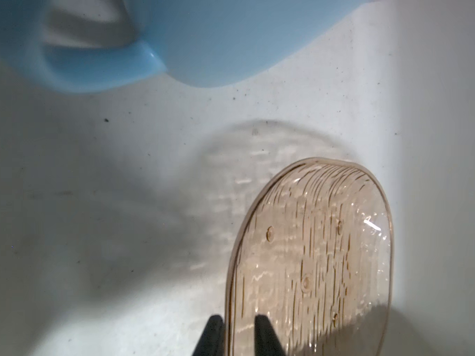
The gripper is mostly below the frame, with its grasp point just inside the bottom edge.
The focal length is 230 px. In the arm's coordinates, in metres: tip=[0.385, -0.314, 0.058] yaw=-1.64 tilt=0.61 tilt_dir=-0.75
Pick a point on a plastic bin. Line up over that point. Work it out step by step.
Plastic bin: pixel (74, 216)
Going straight down, the gripper lands at: (207, 291)
Gap right in the image ≈ -0.062 m
Gap up in the image ≈ 0.042 m
Image right, in the arm's axes = (cos(yaw), sin(yaw)) = (cos(-1.64), sin(-1.64)) = (-0.069, -0.998)
Image up, in the arm's axes = (-sin(yaw), cos(yaw)) = (0.998, -0.069)
Move = gap right · image right + gap up · image up = -0.062 · (-0.069, -0.998) + 0.042 · (0.998, -0.069) = (0.046, 0.059) m
Target = tip + move = (0.385, -0.314) + (0.046, 0.059) = (0.431, -0.255) m
Length of the move = √(0.046² + 0.059²) = 0.075 m
Lined up to begin with (within 0.02 m)? 0.075 ≥ 0.02, so no
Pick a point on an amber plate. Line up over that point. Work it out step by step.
Amber plate: pixel (309, 274)
Going straight down, the gripper lands at: (207, 291)
Gap right in the image ≈ 0.071 m
Gap up in the image ≈ 0.001 m
Image right, in the arm's axes = (cos(yaw), sin(yaw)) = (cos(-1.64), sin(-1.64)) = (-0.069, -0.998)
Image up, in the arm's axes = (-sin(yaw), cos(yaw)) = (0.998, -0.069)
Move = gap right · image right + gap up · image up = 0.071 · (-0.069, -0.998) + 0.001 · (0.998, -0.069) = (-0.004, -0.071) m
Target = tip + move = (0.385, -0.314) + (-0.004, -0.071) = (0.381, -0.385) m
Length of the move = √((-0.004)² + (-0.071)²) = 0.071 m
Lined up to begin with (within 0.02 m)? 0.071 ≥ 0.02, so no
